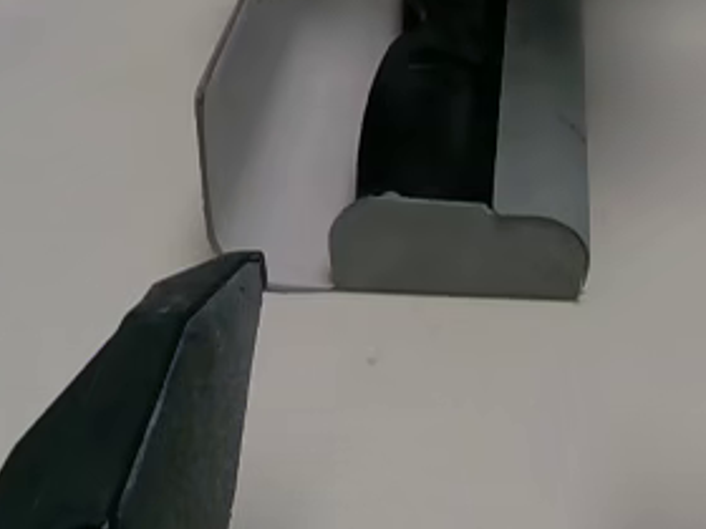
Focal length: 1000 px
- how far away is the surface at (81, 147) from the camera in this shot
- 281 millimeters
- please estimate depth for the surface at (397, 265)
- 226 millimeters
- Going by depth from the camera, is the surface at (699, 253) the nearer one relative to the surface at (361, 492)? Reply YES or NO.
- NO
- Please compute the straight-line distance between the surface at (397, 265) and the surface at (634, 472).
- 69 millimeters
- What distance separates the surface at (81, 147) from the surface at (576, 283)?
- 144 millimeters
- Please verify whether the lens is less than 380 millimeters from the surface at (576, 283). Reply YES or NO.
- YES
